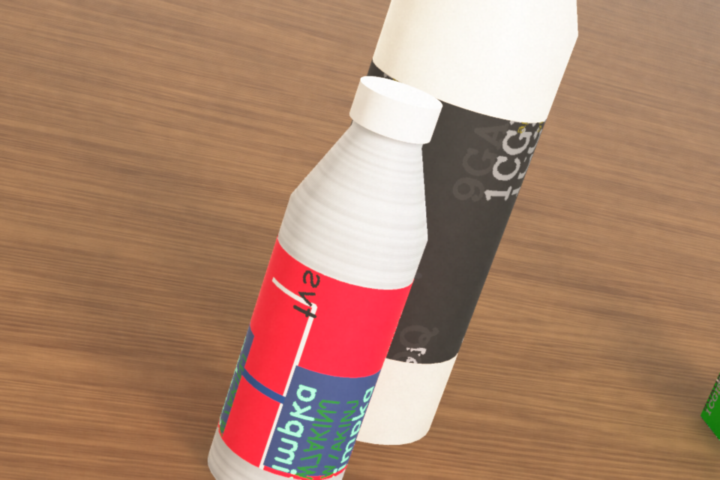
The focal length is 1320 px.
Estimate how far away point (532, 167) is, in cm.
110.8
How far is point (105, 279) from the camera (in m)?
0.629
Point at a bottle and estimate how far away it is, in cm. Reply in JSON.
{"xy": [331, 296], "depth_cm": 45.8}
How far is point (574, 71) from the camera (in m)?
1.645
